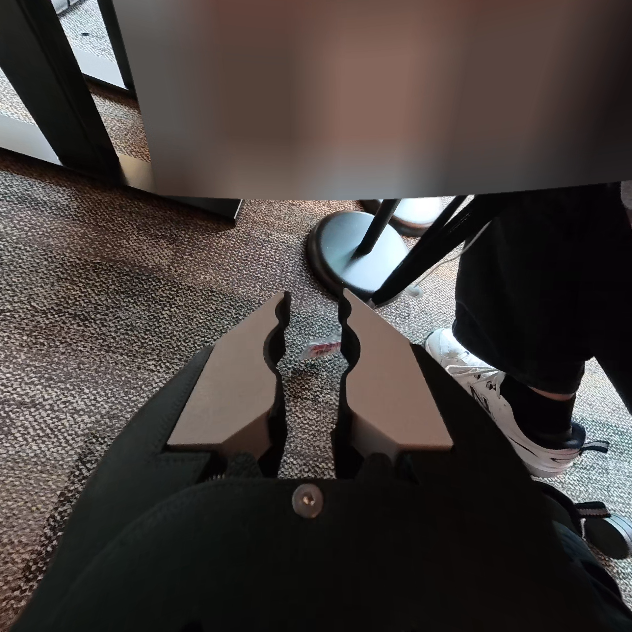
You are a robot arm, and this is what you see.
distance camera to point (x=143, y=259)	475 mm
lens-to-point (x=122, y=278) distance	453 mm
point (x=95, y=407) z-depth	372 mm
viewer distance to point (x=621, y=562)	482 mm
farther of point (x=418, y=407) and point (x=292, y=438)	point (x=292, y=438)
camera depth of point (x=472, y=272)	335 mm
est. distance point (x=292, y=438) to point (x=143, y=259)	405 mm
